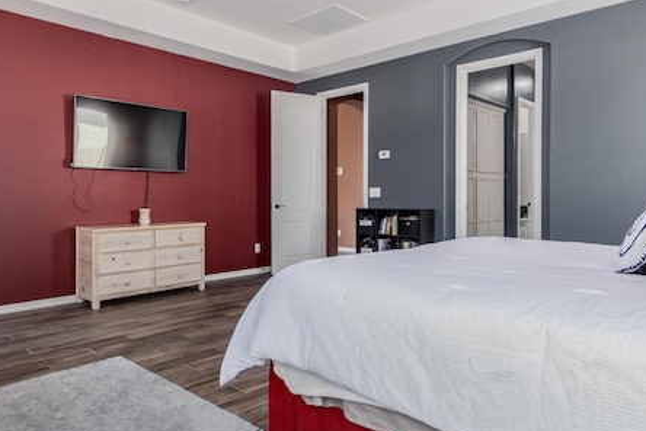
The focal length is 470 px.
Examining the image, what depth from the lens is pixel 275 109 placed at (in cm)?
572

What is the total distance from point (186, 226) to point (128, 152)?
0.94 m

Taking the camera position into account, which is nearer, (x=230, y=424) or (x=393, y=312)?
(x=393, y=312)

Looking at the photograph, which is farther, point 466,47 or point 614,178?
point 466,47

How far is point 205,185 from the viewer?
5448 mm

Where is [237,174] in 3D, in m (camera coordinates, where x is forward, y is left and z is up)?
(5.78, 1.06, 0.52)

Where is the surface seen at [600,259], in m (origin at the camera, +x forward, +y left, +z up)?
(2.16, -1.26, -0.20)

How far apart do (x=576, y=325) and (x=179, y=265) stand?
4.19 metres

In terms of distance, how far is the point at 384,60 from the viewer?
5.37 meters

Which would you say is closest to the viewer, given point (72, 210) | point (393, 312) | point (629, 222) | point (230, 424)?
point (393, 312)

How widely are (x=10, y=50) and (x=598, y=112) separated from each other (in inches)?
196

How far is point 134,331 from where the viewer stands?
136 inches

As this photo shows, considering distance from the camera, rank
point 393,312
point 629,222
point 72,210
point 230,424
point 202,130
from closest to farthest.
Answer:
point 393,312 → point 230,424 → point 629,222 → point 72,210 → point 202,130

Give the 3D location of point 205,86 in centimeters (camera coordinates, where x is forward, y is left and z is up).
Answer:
(539, 136, 150)

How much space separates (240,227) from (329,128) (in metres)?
1.83

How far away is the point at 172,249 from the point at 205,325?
4.24ft

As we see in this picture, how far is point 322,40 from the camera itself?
5555mm

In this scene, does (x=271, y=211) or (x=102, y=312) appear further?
(x=271, y=211)

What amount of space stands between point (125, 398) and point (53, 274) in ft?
8.30

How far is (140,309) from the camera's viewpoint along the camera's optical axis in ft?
13.5

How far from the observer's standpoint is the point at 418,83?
5.10 m

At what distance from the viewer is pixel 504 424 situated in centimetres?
113

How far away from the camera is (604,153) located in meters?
3.84
